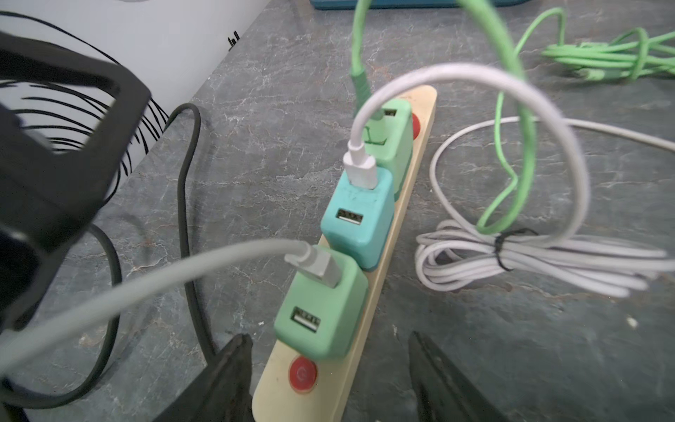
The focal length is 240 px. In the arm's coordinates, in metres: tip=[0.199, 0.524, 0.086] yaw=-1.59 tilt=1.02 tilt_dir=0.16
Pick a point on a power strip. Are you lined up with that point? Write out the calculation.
Power strip: pixel (325, 405)
Spot straight below the gripper: (332, 345)
Offset right in the picture ≈ -0.016 m
Offset up in the picture ≈ -0.024 m
Picture right, in the arm's axes = (cos(yaw), sin(yaw)) = (cos(-1.59), sin(-1.59)) = (-0.019, -1.000)
Picture up, in the arm's axes = (-sin(yaw), cos(yaw)) = (1.000, -0.019)
Move = offset right · picture right + offset up · picture up = -0.016 · (-0.019, -1.000) + (-0.024) · (1.000, -0.019) = (-0.024, 0.016) m
Target = tip + move = (0.199, 0.524) + (-0.024, 0.016) = (0.175, 0.540) m
Length of the move = √((-0.024)² + 0.016²) = 0.029 m
Lined up (within 0.02 m)? 0.029 ≥ 0.02, so no
